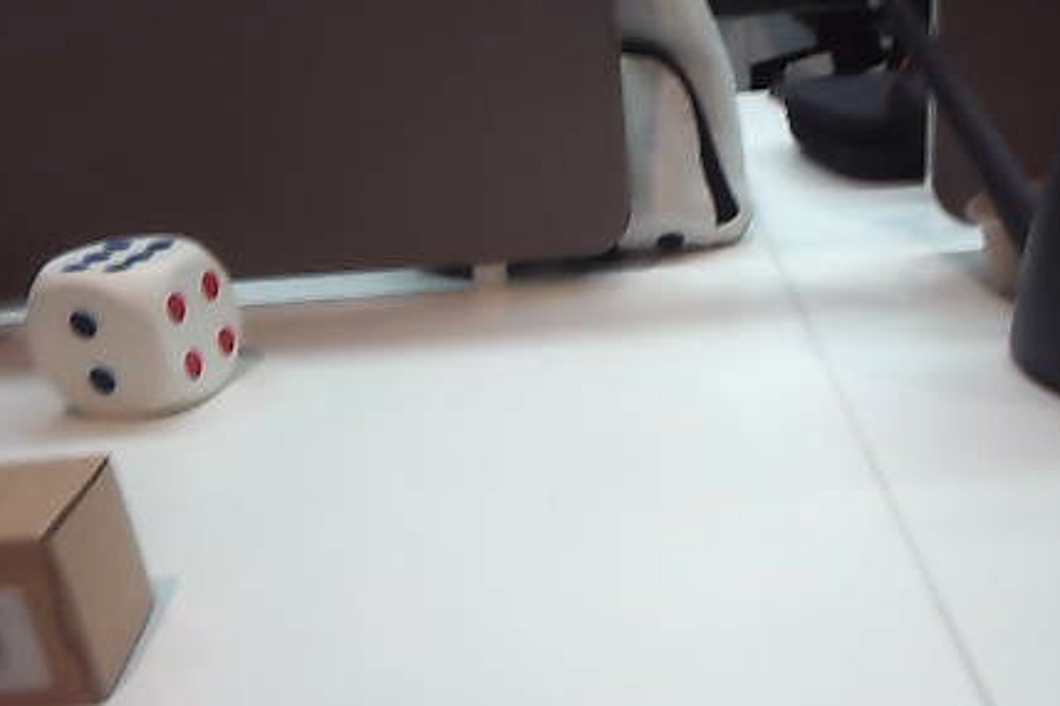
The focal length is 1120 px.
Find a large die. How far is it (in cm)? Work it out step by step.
Location: (134, 320)
Endpoints: (133, 239), (133, 414)
Size in pixels = 414 − 239 = 175 px
Real size ≈ 9.9 cm
Distance from the camera = focal length × real size ÷ size in pixels = 1120 × 9.9 ÷ 175 = 63.4 cm
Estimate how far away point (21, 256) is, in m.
0.750
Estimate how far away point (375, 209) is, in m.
0.744
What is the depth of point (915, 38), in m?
0.682
